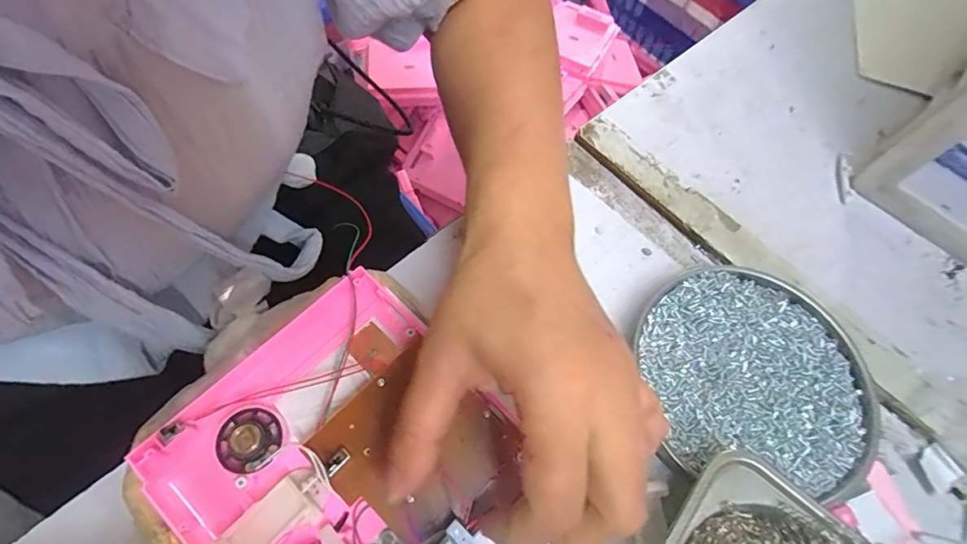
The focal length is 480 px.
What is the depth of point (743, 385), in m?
0.266
